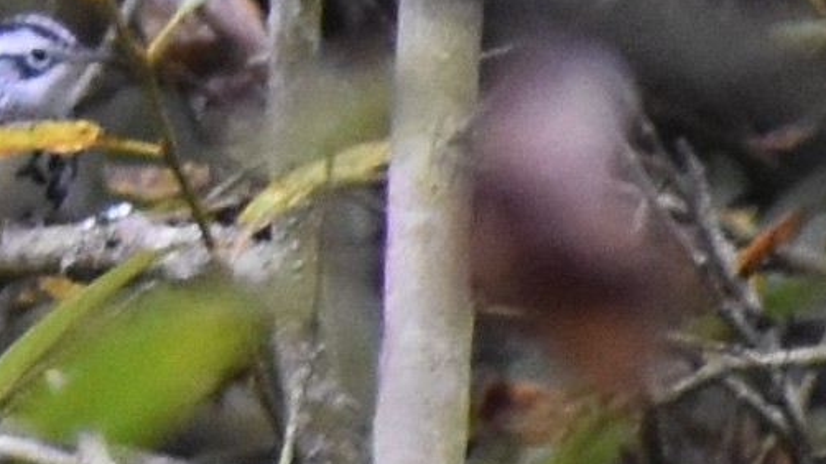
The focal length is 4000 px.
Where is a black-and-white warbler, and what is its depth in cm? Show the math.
Location: (15, 99)
Opposite edges: (9, 18), (18, 219)
Apparent size = sqrt((18 - 9)^2 + (219 - 18)^2) = 201 px
Real size ≈ 7.7 cm
Distance = focal length * real size / apparent size = 4000 * 7.7 / 201 = 153.2 cm
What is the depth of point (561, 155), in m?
0.68
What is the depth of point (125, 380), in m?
0.71
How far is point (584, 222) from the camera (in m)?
0.68
